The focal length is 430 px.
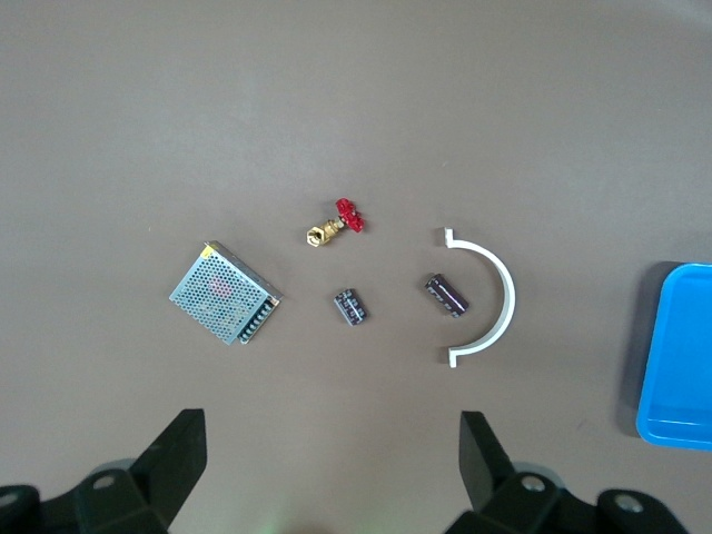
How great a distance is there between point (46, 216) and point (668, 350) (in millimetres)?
933

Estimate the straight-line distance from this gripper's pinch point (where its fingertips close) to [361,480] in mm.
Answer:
579

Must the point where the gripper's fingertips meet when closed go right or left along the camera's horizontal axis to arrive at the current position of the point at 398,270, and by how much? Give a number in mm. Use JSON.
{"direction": "right", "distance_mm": 67}

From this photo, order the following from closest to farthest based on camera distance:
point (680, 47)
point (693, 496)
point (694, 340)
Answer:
point (680, 47) < point (694, 340) < point (693, 496)

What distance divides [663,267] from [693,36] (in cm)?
30.1

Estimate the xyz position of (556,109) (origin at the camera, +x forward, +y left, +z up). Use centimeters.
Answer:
(57.5, -26.5, 21.8)

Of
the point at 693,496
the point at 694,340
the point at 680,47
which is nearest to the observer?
the point at 680,47

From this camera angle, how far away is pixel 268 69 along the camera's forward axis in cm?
58.8

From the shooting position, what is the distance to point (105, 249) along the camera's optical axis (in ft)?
2.105

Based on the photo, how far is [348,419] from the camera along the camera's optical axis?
66.3cm

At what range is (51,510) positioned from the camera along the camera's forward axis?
0.106 m

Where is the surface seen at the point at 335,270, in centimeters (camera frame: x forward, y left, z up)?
(62.8, 3.5, 0.1)

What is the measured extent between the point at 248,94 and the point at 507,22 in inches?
14.15

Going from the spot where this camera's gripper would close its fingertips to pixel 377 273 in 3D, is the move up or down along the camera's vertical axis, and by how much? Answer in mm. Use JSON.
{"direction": "up", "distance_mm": 60}

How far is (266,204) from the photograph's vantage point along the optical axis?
2.026 feet

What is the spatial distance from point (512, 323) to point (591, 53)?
1.234 feet

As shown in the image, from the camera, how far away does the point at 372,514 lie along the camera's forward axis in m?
0.687

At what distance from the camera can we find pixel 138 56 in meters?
0.595

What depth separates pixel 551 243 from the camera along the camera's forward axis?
604mm

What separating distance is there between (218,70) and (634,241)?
0.625m

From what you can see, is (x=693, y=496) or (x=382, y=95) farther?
(x=693, y=496)

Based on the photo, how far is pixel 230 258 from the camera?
613 mm

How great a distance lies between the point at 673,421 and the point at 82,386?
2.965ft

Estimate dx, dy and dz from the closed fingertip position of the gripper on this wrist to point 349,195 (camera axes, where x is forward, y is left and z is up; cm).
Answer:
(44.5, 0.3, 17.0)

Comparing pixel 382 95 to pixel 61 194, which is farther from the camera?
pixel 61 194

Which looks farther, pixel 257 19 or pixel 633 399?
pixel 633 399

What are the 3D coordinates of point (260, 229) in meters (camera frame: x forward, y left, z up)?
(0.624, 0.143, 0.061)
